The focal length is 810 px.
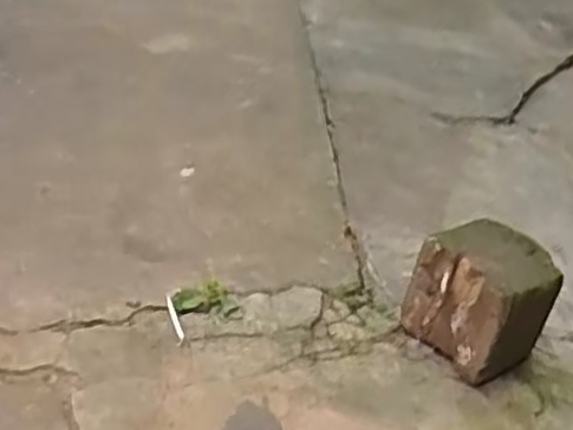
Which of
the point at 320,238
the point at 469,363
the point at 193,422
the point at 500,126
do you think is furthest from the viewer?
the point at 500,126

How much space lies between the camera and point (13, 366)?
50.75 inches

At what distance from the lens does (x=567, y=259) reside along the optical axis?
71.27 inches

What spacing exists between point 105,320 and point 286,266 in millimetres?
384

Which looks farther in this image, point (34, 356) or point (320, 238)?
point (320, 238)

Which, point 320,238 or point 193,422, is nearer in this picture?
point 193,422

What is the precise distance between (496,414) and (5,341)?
82.5 cm

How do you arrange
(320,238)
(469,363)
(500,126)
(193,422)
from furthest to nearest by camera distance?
(500,126), (320,238), (469,363), (193,422)

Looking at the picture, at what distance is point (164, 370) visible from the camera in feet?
4.320

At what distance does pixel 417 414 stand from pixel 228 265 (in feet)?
1.741

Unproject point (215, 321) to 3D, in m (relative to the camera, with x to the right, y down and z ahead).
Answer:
(-0.127, 0.191, 1.440)

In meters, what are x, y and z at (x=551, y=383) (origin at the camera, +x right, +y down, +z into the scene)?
(0.456, 0.290, 1.414)

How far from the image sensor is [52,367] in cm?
129.0

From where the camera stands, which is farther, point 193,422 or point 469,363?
point 469,363

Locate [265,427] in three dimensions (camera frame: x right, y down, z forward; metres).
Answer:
(-0.032, 0.321, 1.223)

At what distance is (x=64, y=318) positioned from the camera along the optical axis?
143.2 cm

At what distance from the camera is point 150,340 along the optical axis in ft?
4.519

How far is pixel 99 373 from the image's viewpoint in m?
1.297

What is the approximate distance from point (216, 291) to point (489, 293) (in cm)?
49.2

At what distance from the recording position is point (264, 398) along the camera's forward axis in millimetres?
1292

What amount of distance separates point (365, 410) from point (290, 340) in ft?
0.637

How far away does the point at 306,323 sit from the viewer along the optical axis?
4.826 ft

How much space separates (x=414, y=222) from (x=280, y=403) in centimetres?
73.4
